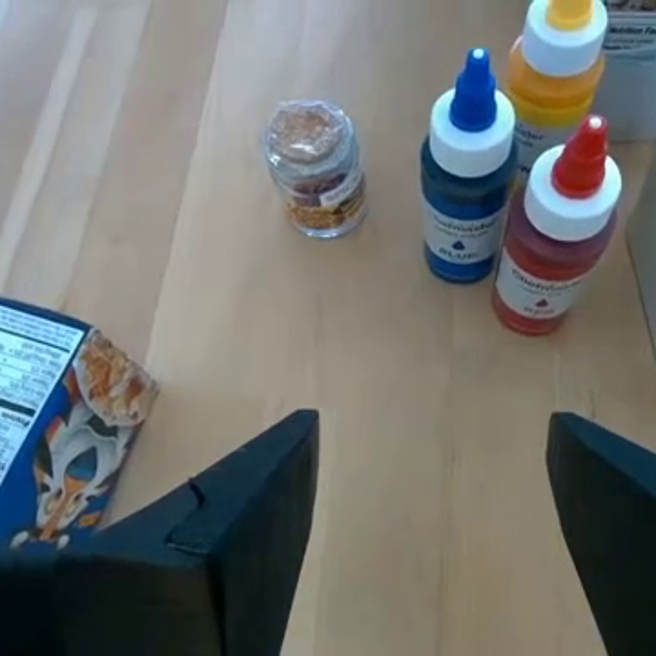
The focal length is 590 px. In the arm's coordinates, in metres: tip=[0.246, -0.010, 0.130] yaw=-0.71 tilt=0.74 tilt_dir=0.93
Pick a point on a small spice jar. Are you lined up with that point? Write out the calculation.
Small spice jar: at (312, 146)
Spot straight below the gripper: (426, 513)
Error right in the image ≈ -0.042 m
Error up in the image ≈ 0.136 m
Image right, in the arm's axes = (cos(yaw), sin(yaw)) = (cos(-0.71), sin(-0.71)) = (0.758, -0.652)
Image up, in the arm's axes = (-sin(yaw), cos(yaw)) = (0.652, 0.758)
Move = error right × image right + error up × image up = -0.042 × (0.758, -0.652) + 0.136 × (0.652, 0.758) = (0.057, 0.130) m
New position = tip + move = (0.246, -0.010) + (0.057, 0.130) = (0.303, 0.120) m
Distance to move = √(0.057² + 0.130²) = 0.142 m
Lined up (within 0.02 m)? 0.142 ≥ 0.02, so no
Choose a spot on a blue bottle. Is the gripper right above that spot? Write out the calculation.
Blue bottle: at (471, 148)
Spot straight below the gripper: (426, 513)
Error right in the image ≈ 0.017 m
Error up in the image ≈ 0.102 m
Image right, in the arm's axes = (cos(yaw), sin(yaw)) = (cos(-0.71), sin(-0.71)) = (0.758, -0.652)
Image up, in the arm's axes = (-sin(yaw), cos(yaw)) = (0.652, 0.758)
Move = error right × image right + error up × image up = 0.017 × (0.758, -0.652) + 0.102 × (0.652, 0.758) = (0.079, 0.066) m
New position = tip + move = (0.246, -0.010) + (0.079, 0.066) = (0.325, 0.056) m
Distance to move = √(0.079² + 0.066²) = 0.103 m
Lined up (within 0.02 m)? 0.103 ≥ 0.02, so no
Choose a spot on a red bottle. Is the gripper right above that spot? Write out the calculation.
Red bottle: at (560, 228)
Spot straight below the gripper: (426, 513)
Error right in the image ≈ 0.043 m
Error up in the image ≈ 0.075 m
Image right, in the arm's axes = (cos(yaw), sin(yaw)) = (cos(-0.71), sin(-0.71)) = (0.758, -0.652)
Image up, in the arm's axes = (-sin(yaw), cos(yaw)) = (0.652, 0.758)
Move = error right × image right + error up × image up = 0.043 × (0.758, -0.652) + 0.075 × (0.652, 0.758) = (0.081, 0.029) m
New position = tip + move = (0.246, -0.010) + (0.081, 0.029) = (0.327, 0.019) m
Distance to move = √(0.081² + 0.029²) = 0.086 m
Lined up (within 0.02 m)? 0.086 ≥ 0.02, so no
